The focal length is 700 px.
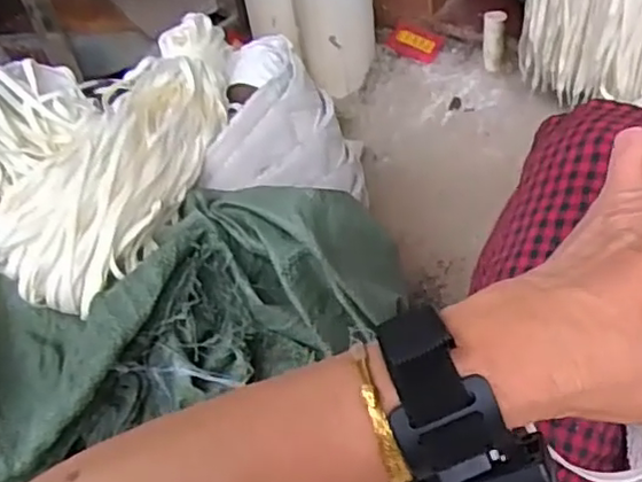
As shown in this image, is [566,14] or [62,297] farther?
[566,14]

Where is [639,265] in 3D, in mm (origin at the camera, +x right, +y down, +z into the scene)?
(114, 9, 242)

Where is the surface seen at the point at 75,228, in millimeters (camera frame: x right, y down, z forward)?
(-216, -6, 670)

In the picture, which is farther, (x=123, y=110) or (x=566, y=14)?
(x=566, y=14)

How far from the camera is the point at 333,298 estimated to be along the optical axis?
0.650 m

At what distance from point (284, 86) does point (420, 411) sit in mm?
567

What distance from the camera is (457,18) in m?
1.109

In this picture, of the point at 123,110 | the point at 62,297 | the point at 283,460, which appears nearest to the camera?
the point at 283,460

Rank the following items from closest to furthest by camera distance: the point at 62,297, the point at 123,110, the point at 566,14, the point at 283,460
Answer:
the point at 283,460 → the point at 62,297 → the point at 123,110 → the point at 566,14

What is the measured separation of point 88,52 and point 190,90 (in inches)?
13.70

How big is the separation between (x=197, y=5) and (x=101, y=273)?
0.791m

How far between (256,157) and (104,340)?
9.57 inches

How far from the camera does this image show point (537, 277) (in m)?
0.255

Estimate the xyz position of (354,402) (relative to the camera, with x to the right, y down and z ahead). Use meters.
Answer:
(0.011, 0.054, 0.229)

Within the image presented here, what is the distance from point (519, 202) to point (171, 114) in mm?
453

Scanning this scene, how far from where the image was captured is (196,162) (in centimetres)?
74.3

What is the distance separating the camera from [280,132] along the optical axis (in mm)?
732

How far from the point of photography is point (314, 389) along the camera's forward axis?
9.14 inches

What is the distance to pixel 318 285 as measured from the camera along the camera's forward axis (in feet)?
2.125

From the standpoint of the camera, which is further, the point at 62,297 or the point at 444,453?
the point at 62,297

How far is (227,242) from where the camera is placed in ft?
2.168

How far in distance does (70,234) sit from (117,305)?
0.331ft

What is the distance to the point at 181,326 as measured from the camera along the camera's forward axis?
0.619 m
